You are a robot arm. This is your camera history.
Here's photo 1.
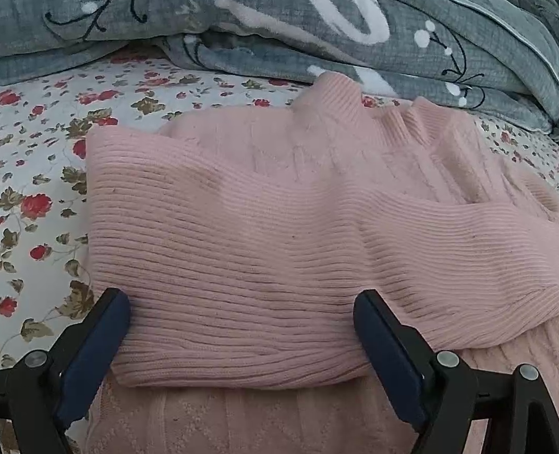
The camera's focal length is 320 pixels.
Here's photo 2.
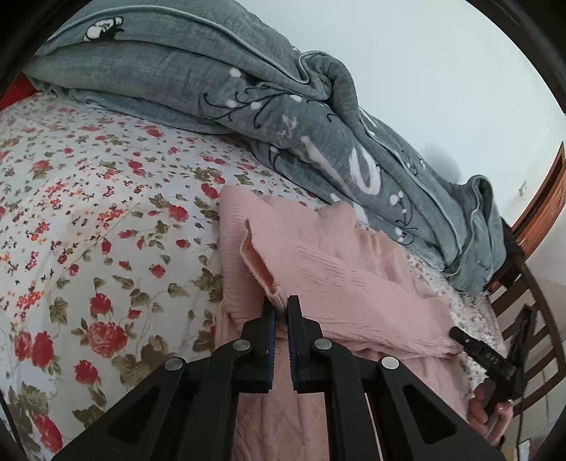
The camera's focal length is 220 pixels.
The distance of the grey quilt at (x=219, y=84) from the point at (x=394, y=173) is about 345 mm.
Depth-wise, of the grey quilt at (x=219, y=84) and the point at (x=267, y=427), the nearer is the point at (x=267, y=427).
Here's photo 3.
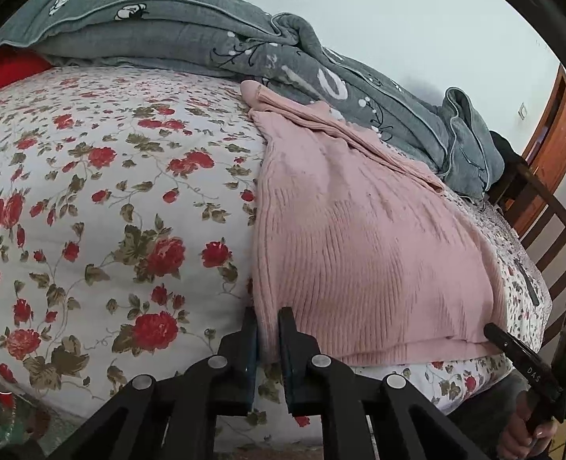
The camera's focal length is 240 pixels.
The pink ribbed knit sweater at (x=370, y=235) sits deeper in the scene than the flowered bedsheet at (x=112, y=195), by 46 mm.
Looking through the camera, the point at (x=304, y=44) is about 492 mm away.
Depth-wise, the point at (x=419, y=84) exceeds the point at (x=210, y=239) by 687 mm.
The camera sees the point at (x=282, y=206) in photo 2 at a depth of 262 mm.
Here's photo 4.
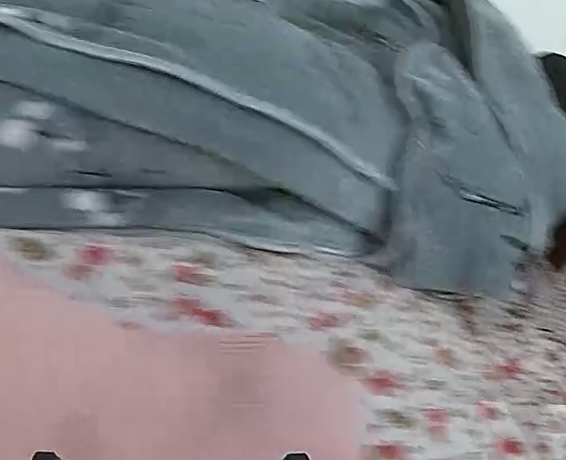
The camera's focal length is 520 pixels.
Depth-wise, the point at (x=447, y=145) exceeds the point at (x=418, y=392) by 99 mm.
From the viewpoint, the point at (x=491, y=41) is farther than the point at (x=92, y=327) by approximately 236 mm.
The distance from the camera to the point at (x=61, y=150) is 353 mm.
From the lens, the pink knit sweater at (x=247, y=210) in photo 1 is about 148 mm away.
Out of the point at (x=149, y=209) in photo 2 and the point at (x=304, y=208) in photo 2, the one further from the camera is the point at (x=304, y=208) in photo 2.
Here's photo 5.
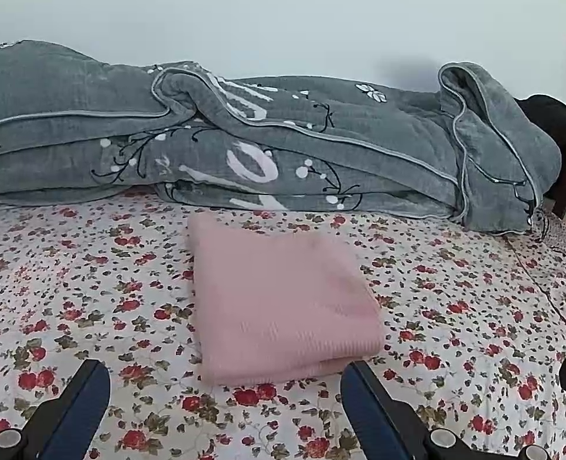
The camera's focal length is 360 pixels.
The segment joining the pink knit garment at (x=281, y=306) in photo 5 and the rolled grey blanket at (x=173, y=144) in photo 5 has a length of 376 mm.
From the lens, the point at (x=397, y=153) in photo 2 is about 374 mm away.
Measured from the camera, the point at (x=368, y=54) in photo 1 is 284 mm away.
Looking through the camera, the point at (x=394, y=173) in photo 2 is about 365 mm away.
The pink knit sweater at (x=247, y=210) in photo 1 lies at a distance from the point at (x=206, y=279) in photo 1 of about 43 mm.
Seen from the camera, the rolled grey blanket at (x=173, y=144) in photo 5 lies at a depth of 598 mm.
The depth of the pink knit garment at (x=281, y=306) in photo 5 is 363 mm.
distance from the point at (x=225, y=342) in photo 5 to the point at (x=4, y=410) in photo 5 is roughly 236 mm
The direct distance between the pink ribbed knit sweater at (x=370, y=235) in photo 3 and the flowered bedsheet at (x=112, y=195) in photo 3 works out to 158 mm.
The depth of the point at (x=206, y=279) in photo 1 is 116 mm.
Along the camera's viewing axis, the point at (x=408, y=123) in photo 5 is 742 mm out.
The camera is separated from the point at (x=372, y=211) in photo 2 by 389 mm.
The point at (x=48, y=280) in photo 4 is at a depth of 328 mm.
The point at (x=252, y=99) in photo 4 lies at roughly 408 mm from the camera.
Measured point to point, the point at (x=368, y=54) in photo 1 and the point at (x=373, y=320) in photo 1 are 280 mm apart.
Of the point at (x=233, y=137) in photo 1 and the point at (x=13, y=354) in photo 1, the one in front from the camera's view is the point at (x=13, y=354) in photo 1.
